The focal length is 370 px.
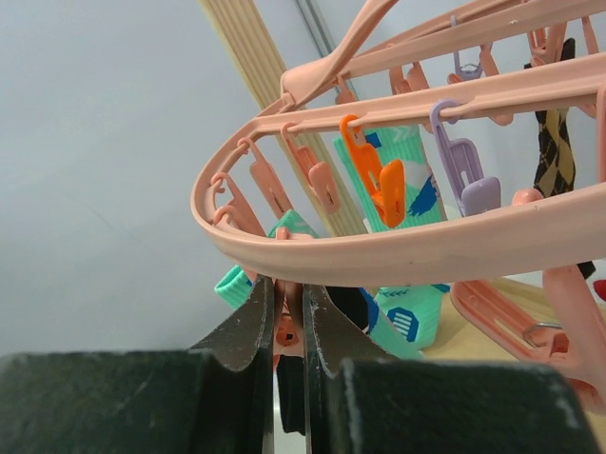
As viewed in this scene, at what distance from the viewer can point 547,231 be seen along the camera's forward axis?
91mm

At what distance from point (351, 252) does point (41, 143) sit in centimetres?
74.1

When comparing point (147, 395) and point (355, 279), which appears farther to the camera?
point (355, 279)

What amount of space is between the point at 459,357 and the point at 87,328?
29.18 inches

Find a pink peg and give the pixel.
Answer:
(287, 331)

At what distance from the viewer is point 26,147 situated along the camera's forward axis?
2.124 ft

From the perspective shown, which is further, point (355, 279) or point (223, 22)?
point (223, 22)

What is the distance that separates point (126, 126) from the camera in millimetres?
700

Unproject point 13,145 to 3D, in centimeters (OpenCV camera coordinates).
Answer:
(-50.2, -14.2, 64.0)

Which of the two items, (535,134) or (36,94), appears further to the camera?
(36,94)

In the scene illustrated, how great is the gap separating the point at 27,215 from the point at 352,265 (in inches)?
30.45

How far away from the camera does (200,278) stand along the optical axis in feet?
2.81

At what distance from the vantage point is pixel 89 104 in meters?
0.67

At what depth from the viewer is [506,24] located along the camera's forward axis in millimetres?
195

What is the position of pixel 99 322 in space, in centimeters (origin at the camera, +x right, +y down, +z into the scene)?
(-44.2, 20.7, 80.0)

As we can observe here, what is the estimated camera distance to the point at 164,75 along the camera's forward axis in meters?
0.70

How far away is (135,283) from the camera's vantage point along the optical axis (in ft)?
2.64

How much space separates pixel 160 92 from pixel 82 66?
0.13 meters
